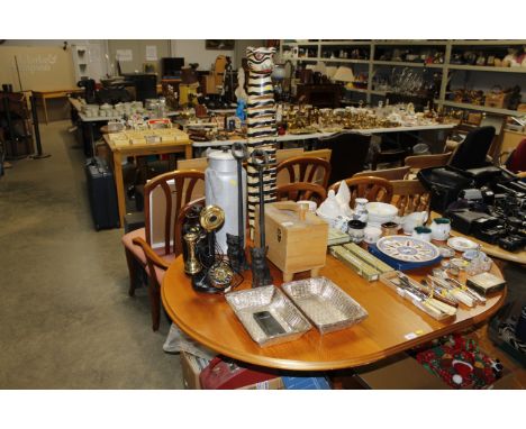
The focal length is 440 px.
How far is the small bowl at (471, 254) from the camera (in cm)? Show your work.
Endpoints: (462, 255), (478, 253)
Real size ≈ 6.6 cm
Size in pixels = √((478 − 462)² + (255 − 253)²) = 16 px
Distance = focal length × real size / size in pixels = 440 × 6.6 / 16 = 181.5 cm
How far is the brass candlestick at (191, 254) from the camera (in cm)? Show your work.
Endpoints: (191, 231), (192, 276)
Real size ≈ 15.8 cm
Size in pixels = √((192 − 191)² + (276 − 231)²) = 45 px
Distance = focal length × real size / size in pixels = 440 × 15.8 / 45 = 154.5 cm
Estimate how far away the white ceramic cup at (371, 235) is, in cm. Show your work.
Endpoints: (363, 234), (382, 234)
Real size ≈ 7.8 cm
Size in pixels = 382 − 363 = 19 px
Distance = focal length × real size / size in pixels = 440 × 7.8 / 19 = 180.6 cm
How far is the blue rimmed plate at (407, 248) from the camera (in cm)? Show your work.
Endpoints: (375, 245), (440, 252)
Real size ≈ 26.3 cm
Size in pixels = √((440 − 375)² + (252 − 245)²) = 65 px
Distance = focal length × real size / size in pixels = 440 × 26.3 / 65 = 178.0 cm
